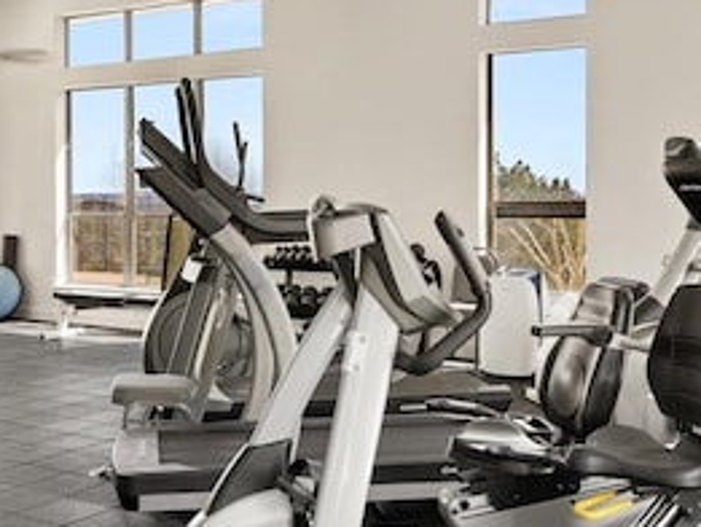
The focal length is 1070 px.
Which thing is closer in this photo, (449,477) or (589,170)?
(449,477)

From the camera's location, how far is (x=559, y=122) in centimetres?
792

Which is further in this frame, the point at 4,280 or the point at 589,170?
the point at 4,280

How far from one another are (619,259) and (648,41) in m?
1.51

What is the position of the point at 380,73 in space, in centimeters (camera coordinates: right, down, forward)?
(24, -153, 860)

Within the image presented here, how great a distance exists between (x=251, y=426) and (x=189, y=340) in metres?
0.90

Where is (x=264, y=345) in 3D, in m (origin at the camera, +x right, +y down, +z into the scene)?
(-0.32, 0.31, 4.04)

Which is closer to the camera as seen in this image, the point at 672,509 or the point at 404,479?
the point at 672,509

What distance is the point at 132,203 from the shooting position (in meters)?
10.6

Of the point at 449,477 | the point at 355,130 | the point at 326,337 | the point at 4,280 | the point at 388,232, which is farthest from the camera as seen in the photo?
the point at 4,280

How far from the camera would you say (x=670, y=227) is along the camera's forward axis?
7.33 metres

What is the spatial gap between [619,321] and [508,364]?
3375 millimetres

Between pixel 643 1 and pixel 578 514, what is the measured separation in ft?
17.6

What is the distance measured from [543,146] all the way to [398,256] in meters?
6.15

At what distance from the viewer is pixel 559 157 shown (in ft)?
26.1

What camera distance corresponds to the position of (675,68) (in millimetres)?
7273

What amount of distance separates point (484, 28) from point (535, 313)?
2.25 meters

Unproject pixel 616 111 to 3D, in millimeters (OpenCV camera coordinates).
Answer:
(1850, -1062, 7515)

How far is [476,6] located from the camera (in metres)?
8.13

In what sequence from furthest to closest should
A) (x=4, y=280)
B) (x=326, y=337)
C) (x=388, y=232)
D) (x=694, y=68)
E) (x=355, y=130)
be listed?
1. (x=4, y=280)
2. (x=355, y=130)
3. (x=694, y=68)
4. (x=326, y=337)
5. (x=388, y=232)

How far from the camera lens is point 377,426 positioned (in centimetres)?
205

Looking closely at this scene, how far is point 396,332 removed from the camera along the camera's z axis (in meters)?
2.09

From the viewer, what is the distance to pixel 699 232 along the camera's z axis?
429 centimetres
